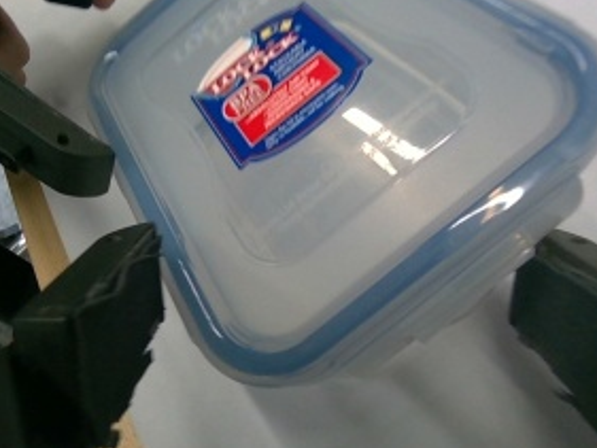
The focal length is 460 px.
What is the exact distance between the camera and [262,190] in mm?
97

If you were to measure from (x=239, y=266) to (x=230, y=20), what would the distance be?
0.227ft

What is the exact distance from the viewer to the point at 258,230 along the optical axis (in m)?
0.094

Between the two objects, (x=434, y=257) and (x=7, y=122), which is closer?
(x=434, y=257)

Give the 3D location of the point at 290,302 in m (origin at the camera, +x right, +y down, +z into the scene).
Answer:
(-0.002, 0.015, 0.086)

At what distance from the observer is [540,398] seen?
0.107m

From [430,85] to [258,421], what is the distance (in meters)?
0.100

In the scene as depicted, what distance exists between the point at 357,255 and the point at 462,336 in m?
0.052

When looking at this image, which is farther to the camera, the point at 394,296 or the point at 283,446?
the point at 283,446

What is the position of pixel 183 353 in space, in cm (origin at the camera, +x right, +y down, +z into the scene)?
(-3.7, 4.2, 14.9)

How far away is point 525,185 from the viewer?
76 mm

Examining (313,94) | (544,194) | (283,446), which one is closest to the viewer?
(544,194)

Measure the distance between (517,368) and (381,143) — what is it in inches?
2.60

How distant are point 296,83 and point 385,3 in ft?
0.088

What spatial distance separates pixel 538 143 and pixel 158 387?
129mm

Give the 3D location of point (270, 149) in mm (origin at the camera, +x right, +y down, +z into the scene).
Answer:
(-6, -16, 99)

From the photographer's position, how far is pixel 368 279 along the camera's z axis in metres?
0.081

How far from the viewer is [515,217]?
76 millimetres

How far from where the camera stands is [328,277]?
0.084 m

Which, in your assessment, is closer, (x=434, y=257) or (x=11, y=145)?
(x=434, y=257)

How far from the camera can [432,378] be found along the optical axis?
0.385 feet

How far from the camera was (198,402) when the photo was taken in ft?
0.463

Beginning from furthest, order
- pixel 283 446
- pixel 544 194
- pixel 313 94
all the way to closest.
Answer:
pixel 283 446 > pixel 313 94 > pixel 544 194
